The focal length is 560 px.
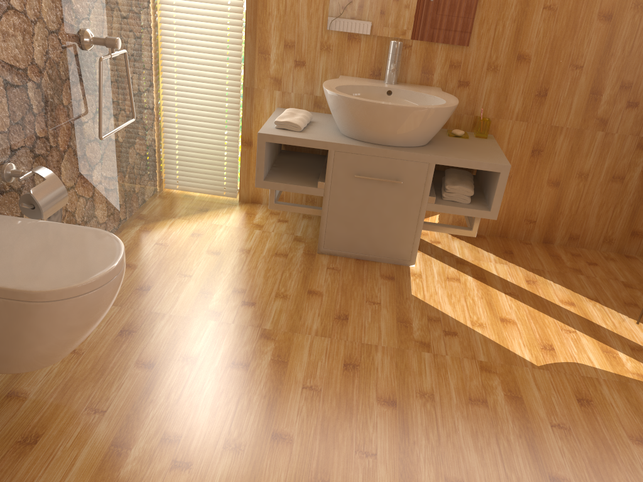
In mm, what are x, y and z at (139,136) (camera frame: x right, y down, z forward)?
(-914, -524, 2792)

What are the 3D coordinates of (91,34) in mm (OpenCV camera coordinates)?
(-883, -796, 2141)

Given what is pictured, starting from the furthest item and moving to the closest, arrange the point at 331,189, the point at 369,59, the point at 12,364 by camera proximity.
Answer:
the point at 369,59
the point at 331,189
the point at 12,364

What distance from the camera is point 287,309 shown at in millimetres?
2295

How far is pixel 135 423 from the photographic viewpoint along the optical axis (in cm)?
167

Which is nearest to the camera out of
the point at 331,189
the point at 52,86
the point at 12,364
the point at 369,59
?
the point at 12,364

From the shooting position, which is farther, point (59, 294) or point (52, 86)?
point (52, 86)

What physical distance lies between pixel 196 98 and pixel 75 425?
1.86 metres

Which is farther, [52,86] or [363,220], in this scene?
[363,220]

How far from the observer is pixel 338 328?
221 cm

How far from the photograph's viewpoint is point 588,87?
2.74 metres

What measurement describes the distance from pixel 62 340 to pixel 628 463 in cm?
171

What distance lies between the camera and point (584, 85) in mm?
2738

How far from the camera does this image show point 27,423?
1633 mm

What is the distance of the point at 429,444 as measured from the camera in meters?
1.72

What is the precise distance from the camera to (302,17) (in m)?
2.74

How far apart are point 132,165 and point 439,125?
1.50m

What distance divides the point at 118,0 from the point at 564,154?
2.27 meters

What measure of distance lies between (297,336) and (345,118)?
1.00m

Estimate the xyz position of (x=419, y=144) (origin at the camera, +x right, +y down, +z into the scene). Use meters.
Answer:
(0.45, -0.44, 2.55)

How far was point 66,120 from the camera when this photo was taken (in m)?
2.10

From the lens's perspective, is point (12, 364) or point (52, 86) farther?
point (52, 86)

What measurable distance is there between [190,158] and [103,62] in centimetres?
88
